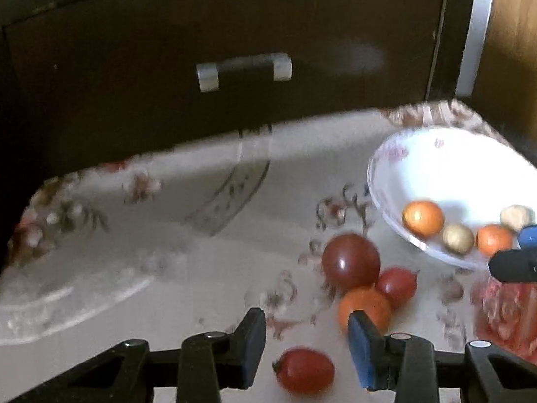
A gripper closing on the dark red tomato at x=304, y=372 needs an opening of about 3 centimeters.
The z-distance from the camera to the orange fruit at x=367, y=300 is 22 centimeters.
